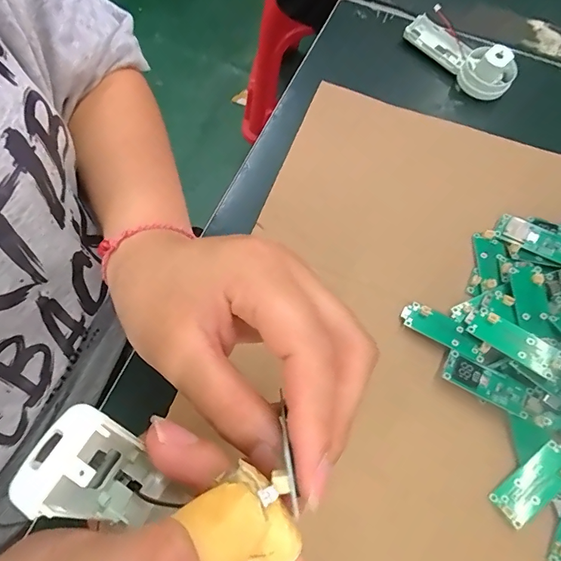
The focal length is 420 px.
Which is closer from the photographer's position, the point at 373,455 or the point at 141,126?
the point at 373,455

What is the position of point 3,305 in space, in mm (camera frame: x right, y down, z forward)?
(-129, 11, 185)

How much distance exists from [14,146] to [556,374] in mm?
297

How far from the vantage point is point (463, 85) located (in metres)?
0.332

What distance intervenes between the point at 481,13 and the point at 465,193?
0.160 metres

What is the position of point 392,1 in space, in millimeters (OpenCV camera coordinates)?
(96, -243, 362)

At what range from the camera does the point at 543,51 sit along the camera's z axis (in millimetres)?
349

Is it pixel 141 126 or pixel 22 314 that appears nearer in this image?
pixel 22 314

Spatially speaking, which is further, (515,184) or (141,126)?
(515,184)

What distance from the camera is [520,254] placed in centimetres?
28.3

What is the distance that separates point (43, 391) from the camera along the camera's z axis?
0.744ft

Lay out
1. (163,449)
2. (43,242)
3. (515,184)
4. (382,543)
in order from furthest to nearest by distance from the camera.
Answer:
(515,184) > (382,543) > (43,242) > (163,449)

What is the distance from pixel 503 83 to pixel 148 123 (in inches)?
10.34

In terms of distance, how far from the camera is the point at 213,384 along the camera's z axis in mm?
138

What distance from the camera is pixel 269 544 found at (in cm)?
11.5

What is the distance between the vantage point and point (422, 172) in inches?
14.61

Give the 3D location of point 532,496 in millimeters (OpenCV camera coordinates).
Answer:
(132, 113, 233)

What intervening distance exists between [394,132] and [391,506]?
278 millimetres

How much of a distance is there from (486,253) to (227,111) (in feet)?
3.538

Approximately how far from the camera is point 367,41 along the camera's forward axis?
36.6cm

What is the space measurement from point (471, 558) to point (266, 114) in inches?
39.88

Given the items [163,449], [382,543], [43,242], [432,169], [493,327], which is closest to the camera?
[163,449]

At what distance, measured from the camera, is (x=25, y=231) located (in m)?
0.180
